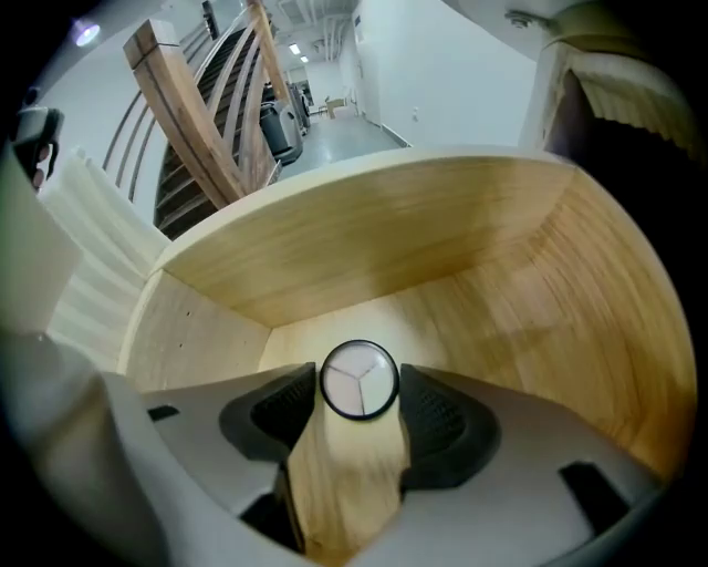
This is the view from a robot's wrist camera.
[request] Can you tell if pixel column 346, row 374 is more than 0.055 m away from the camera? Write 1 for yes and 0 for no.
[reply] 1
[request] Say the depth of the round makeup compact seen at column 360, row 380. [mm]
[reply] 94
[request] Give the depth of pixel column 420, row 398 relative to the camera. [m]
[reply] 0.071
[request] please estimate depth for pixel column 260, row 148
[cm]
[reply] 111.1
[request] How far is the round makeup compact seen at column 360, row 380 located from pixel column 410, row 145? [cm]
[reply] 187.1
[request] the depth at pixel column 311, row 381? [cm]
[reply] 9.2
